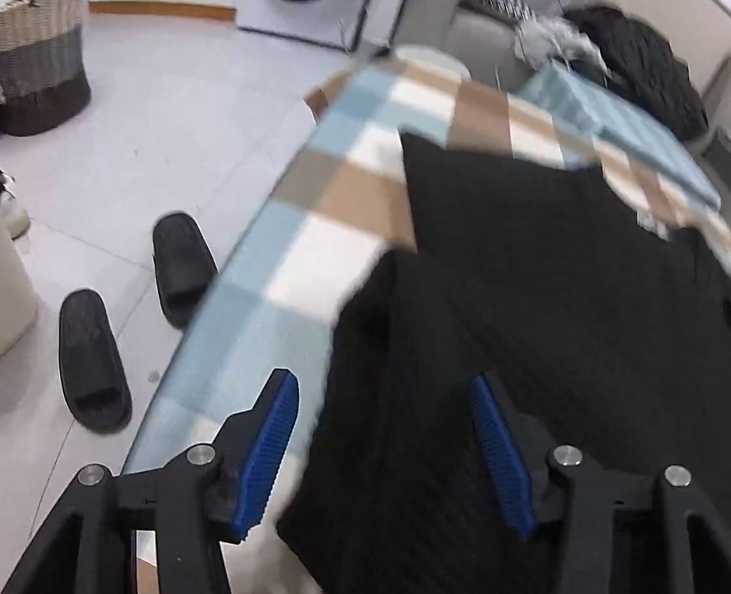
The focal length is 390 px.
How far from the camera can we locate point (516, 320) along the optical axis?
7.96 inches

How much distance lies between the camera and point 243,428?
8.9 centimetres

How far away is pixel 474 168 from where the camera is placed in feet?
1.01

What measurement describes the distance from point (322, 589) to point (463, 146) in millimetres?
367

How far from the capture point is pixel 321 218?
254 mm

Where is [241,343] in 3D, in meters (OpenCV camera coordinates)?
(-0.063, 0.024, 0.191)

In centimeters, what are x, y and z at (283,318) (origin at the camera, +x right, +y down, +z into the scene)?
(-4.4, 1.1, 20.5)

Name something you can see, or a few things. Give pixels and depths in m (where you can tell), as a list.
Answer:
- woven basket (37, 53)
- small garment (554, 285): 0.251 m
- grey sofa (458, 22): 1.379 m
- desk (293, 266): 0.226 m

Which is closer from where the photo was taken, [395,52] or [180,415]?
[180,415]

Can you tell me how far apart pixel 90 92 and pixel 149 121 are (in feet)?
1.26

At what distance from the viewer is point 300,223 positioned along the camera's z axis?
9.72 inches

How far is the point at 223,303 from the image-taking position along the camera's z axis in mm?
201

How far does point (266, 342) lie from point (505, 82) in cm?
175.5

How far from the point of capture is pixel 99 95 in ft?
3.83

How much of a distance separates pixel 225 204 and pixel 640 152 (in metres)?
1.23

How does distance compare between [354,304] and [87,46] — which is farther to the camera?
[87,46]

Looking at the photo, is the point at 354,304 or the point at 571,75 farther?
the point at 571,75

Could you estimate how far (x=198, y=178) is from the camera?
1021mm
